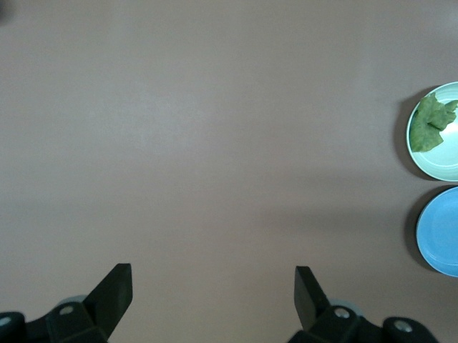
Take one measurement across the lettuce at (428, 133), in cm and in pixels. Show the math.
Physical size: about 10.2 cm
Opposite edges: (423, 152), (439, 101)
Size in the image = sqrt((439 - 423)^2 + (152 - 101)^2) = 53 px
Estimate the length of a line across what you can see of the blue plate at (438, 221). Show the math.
Physical size: about 15.7 cm
Opposite edges: (437, 196), (437, 269)
Size in the image = 269 - 196 = 73 px
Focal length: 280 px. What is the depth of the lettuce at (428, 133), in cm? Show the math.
Depth = focal length * physical size / size in the image = 280 * 10.2 / 53 = 53.9 cm
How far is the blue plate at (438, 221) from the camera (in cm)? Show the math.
Depth = focal length * physical size / size in the image = 280 * 15.7 / 73 = 60.2 cm
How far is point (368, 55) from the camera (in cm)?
56.1
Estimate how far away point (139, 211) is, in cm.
61.7
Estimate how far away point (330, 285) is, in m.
0.62
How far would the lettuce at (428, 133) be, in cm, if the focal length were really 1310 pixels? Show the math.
Depth = focal length * physical size / size in the image = 1310 * 10.2 / 53 = 252.1 cm
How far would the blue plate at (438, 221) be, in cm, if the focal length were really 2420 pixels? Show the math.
Depth = focal length * physical size / size in the image = 2420 * 15.7 / 73 = 520.5 cm
